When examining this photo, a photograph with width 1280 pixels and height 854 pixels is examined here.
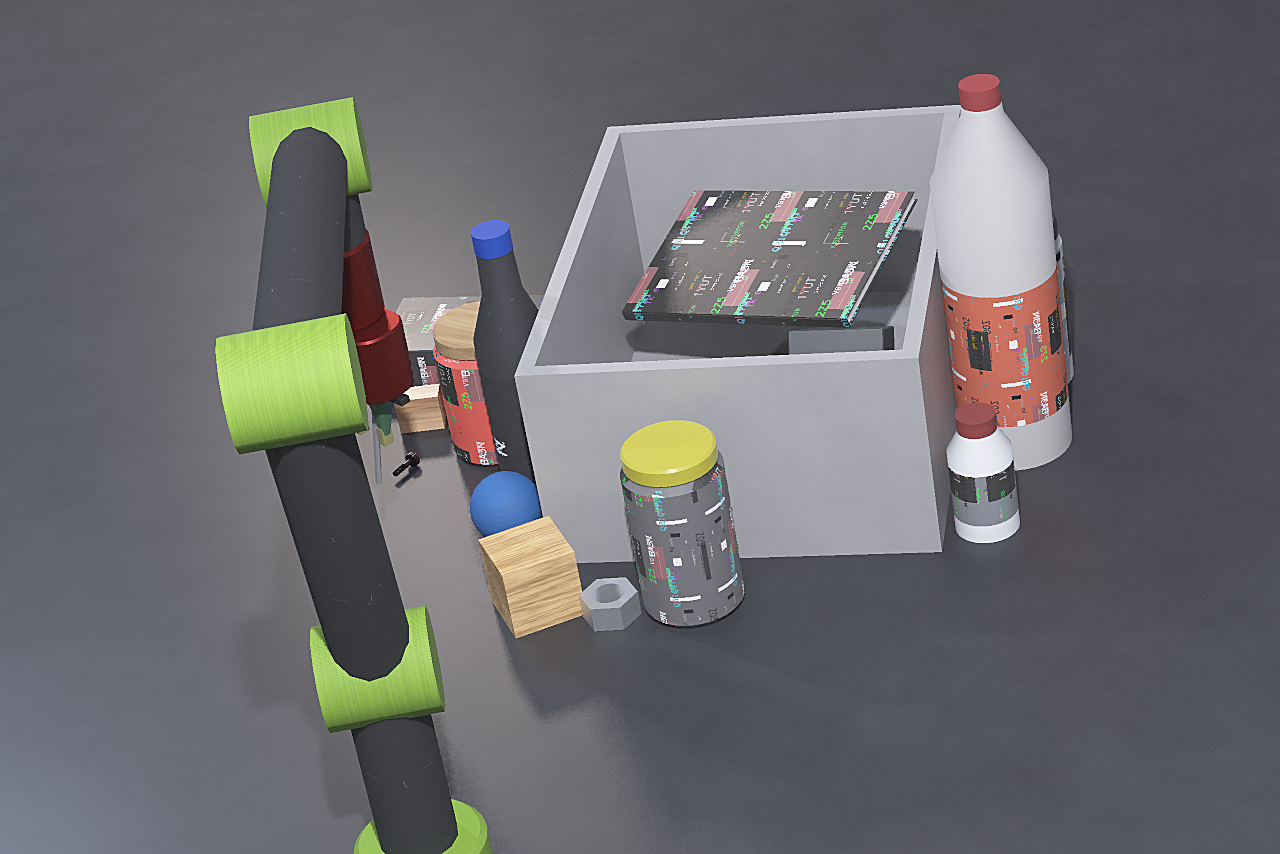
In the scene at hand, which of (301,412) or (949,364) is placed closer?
(301,412)

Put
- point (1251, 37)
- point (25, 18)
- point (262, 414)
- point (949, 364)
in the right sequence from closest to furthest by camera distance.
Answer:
point (262, 414)
point (949, 364)
point (1251, 37)
point (25, 18)

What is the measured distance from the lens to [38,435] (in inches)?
103.07

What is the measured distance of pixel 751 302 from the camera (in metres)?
2.408

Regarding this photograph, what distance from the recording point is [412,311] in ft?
8.605

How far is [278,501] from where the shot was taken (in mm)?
2467

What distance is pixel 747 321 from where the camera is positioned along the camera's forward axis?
7.883 ft

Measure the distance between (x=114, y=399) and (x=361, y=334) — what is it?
522mm

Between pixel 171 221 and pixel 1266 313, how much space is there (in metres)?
1.070

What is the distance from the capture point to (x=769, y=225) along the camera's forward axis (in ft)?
8.103

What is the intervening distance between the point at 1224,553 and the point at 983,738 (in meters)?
0.265

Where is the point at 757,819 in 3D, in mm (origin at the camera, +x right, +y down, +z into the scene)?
(79, 263, 2033)

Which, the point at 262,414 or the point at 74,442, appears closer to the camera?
the point at 262,414

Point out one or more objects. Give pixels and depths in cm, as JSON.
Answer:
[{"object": "book", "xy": [771, 257], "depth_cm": 243.9}, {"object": "bolt", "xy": [409, 461], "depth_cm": 247.4}]

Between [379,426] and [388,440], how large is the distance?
0.015m

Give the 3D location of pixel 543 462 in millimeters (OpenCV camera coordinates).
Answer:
(-73, 27, 2279)

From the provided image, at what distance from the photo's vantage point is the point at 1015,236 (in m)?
2.235

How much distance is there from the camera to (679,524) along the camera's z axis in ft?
7.139
